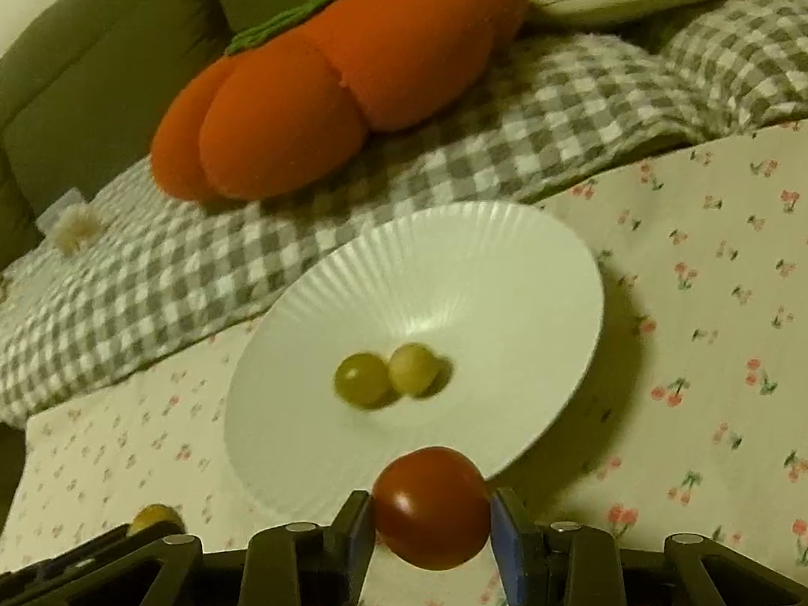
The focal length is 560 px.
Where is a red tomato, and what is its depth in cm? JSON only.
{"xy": [430, 498], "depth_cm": 13.7}
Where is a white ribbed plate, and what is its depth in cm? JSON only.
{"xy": [492, 284], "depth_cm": 30.7}
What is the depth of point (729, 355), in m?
0.235
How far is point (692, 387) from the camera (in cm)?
23.4
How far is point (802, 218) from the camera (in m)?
0.260
